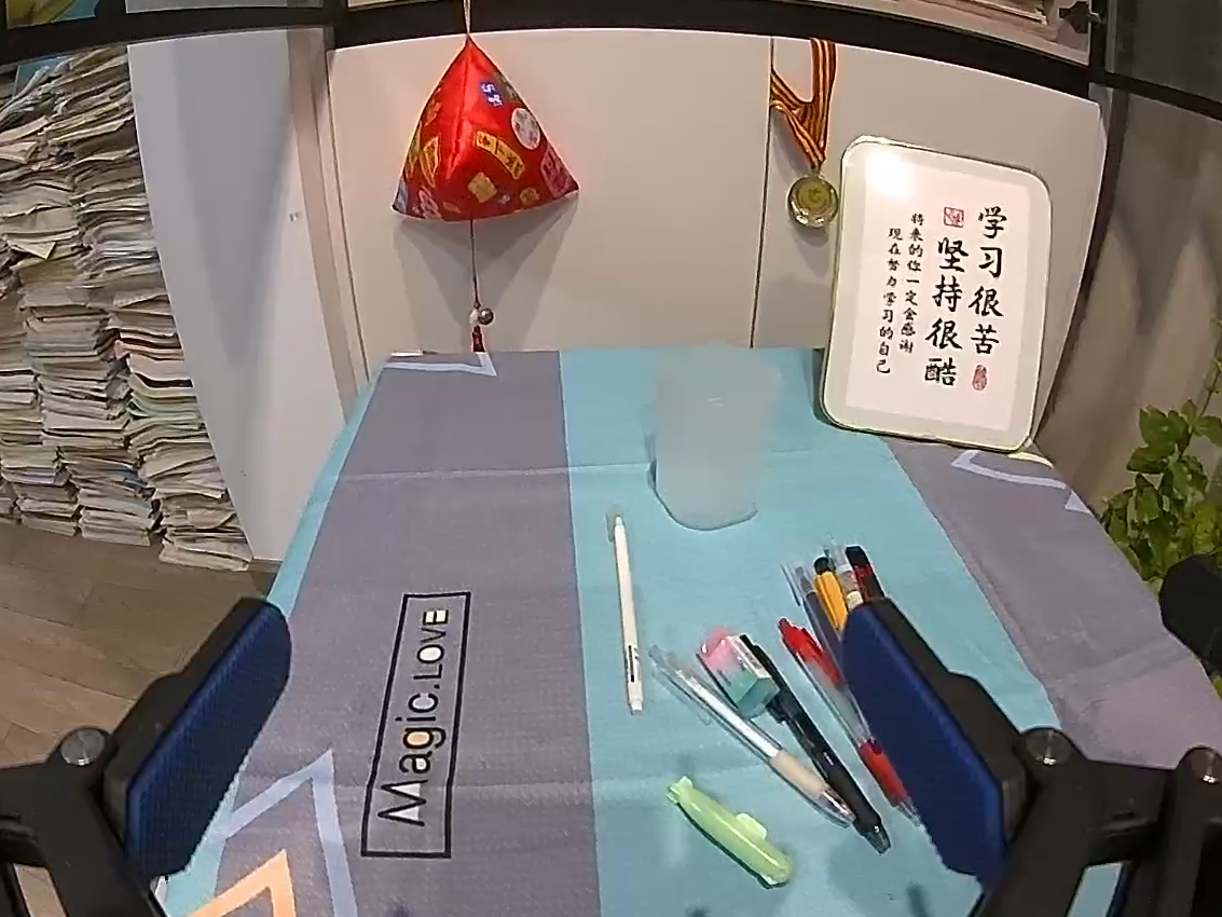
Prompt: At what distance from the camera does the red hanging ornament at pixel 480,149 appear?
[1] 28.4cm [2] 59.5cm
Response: [2] 59.5cm

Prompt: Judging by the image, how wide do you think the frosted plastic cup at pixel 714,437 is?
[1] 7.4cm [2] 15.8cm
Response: [1] 7.4cm

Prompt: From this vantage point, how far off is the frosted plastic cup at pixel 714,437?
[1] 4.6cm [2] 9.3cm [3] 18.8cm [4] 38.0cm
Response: [4] 38.0cm

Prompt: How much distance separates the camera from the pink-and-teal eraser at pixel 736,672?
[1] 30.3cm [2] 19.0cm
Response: [1] 30.3cm

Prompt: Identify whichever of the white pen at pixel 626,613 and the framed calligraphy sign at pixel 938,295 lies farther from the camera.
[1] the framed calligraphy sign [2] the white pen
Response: [1] the framed calligraphy sign

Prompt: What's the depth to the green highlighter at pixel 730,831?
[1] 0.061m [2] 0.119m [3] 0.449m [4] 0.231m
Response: [4] 0.231m

